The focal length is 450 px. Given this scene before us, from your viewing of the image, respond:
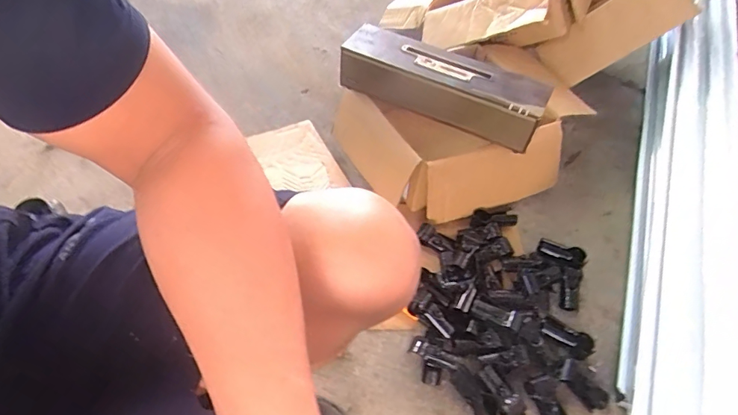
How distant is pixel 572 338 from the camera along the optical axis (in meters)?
0.724

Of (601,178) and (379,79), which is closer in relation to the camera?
(379,79)

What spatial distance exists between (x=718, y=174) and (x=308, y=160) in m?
0.720

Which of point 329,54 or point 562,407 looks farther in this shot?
point 329,54

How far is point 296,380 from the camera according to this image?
0.250 m

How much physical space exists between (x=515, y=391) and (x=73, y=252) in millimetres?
598

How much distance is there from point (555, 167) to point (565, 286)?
0.220 metres

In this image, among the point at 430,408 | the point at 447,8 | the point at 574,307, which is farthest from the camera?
the point at 447,8

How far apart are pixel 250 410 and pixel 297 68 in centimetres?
107.8

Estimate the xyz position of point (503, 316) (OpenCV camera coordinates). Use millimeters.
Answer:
(211, 172, 706)

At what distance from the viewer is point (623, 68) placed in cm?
120.9

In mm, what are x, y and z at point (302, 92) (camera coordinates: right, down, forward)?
(-164, -283, 1102)

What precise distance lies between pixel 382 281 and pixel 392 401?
0.405 m

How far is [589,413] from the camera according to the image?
671 mm

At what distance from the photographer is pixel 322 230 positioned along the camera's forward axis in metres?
0.333

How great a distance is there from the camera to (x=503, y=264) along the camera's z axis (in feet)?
2.608

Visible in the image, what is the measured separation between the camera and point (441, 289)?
2.465ft

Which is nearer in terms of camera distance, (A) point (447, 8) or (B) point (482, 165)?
(B) point (482, 165)

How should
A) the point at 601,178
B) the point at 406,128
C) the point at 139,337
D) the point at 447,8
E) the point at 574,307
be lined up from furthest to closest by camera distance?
1. the point at 447,8
2. the point at 601,178
3. the point at 406,128
4. the point at 574,307
5. the point at 139,337

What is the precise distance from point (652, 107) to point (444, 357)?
64.2 centimetres

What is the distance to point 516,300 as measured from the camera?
753mm

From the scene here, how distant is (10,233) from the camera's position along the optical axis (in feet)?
1.267

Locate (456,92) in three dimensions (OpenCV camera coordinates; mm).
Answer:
(153, -202, 791)
